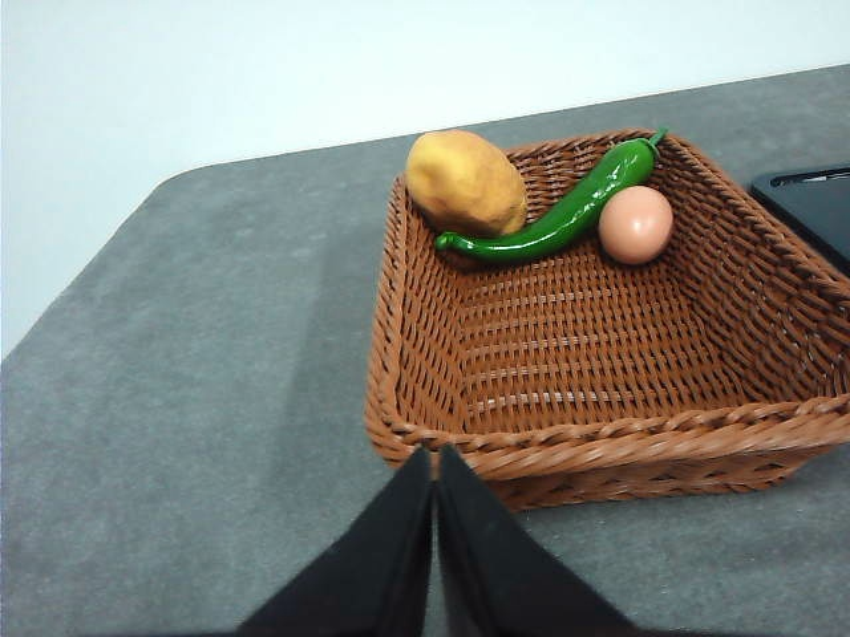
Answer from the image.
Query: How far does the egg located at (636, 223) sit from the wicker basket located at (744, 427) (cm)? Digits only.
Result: 18.4
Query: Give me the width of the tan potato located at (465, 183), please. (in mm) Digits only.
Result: 79
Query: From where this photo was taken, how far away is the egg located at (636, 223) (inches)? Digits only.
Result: 13.8
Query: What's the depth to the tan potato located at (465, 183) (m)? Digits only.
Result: 0.355
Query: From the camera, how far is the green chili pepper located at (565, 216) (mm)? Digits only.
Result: 387
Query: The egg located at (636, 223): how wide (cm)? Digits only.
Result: 4.3
